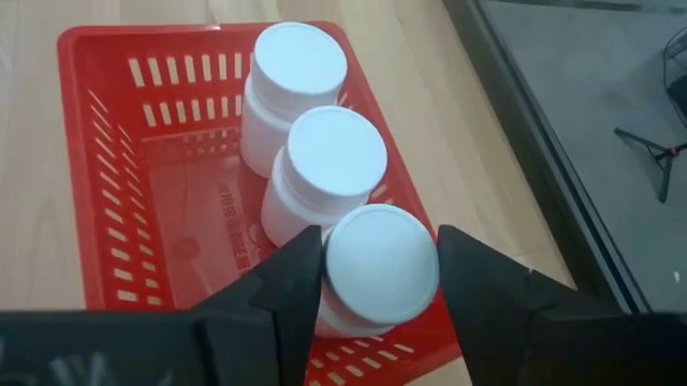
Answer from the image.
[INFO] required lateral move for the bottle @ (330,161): left
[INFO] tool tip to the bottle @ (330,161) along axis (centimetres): 1.8
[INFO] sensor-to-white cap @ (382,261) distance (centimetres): 9.7
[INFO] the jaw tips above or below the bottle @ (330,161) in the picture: below
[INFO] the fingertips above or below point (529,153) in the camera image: below
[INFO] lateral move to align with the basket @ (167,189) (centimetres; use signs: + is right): -9.5
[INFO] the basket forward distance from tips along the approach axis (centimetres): 6.0
